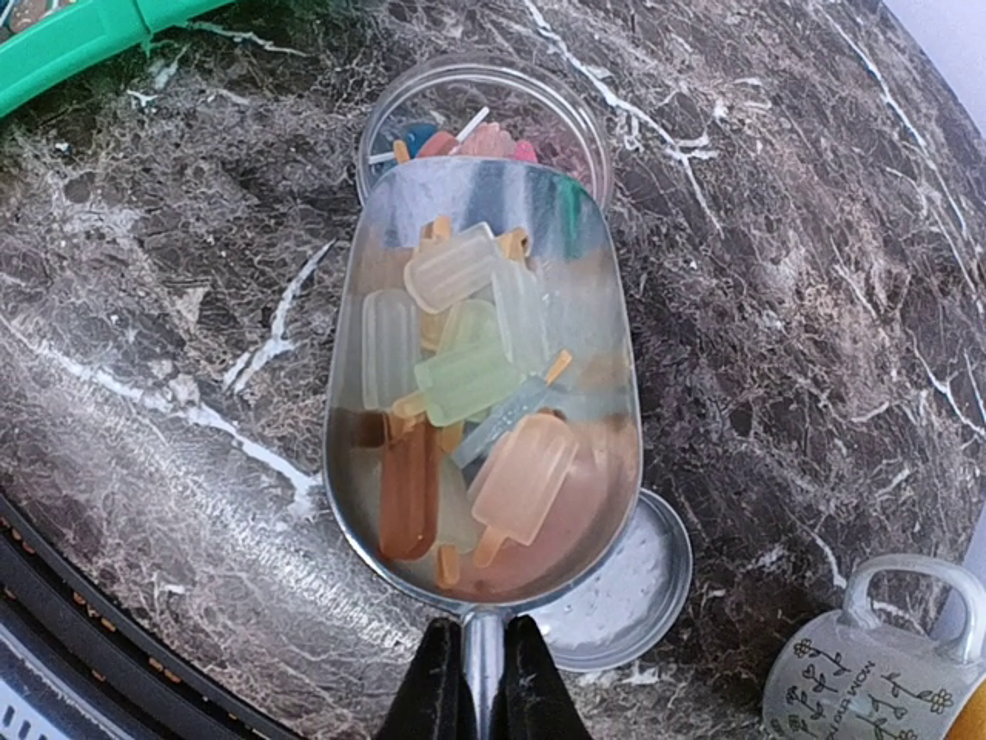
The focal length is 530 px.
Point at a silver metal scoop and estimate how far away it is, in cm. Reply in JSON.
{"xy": [504, 193], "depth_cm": 11.4}
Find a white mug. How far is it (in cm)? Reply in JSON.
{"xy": [854, 677], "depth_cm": 17.8}
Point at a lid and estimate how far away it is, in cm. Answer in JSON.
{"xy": [613, 615], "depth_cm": 21.5}
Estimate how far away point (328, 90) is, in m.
0.208
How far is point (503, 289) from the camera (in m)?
0.104
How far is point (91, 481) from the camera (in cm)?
17.7
